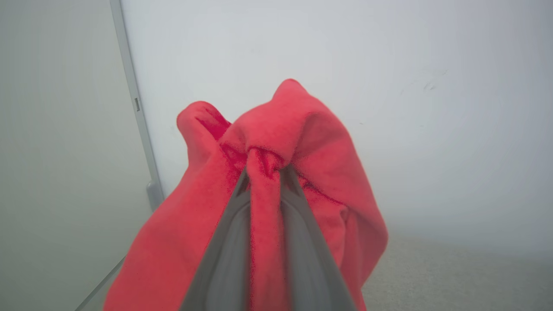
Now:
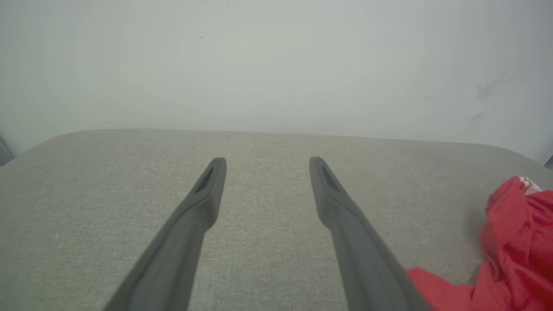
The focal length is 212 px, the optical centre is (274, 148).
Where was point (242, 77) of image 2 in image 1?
[403, 166]
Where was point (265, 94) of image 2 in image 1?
[427, 186]
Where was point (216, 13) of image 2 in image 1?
[392, 103]
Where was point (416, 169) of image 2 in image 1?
out of view
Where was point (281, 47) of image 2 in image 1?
[462, 141]
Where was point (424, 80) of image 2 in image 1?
out of view
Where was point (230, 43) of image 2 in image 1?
[399, 132]
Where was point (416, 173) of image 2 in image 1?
out of view
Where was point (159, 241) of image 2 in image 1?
on the gripper
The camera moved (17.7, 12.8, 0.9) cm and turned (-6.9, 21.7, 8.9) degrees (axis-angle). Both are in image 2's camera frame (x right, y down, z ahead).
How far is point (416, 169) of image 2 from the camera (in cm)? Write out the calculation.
Same point in image 1: out of view, so can't triangulate
Estimated depth ≈ 35.9 cm
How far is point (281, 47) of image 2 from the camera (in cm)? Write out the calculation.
Same point in image 1: (462, 141)
Lens distortion: too large to triangulate
Estimated depth ≈ 50.8 cm
